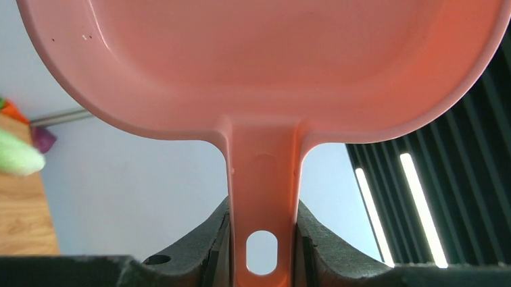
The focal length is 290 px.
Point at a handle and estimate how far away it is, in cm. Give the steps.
Location: (263, 162)
Endpoints: (230, 218), (295, 218)
Size in pixels = 295 - 230 = 65 px
True size ≈ 2.4 cm
Distance = focal length × true size / size in pixels = 290 × 2.4 / 65 = 10.7 cm
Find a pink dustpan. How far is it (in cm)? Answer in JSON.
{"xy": [269, 77], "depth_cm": 11.4}
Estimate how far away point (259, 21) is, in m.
0.105
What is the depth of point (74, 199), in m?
0.859
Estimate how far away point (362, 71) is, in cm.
11.1
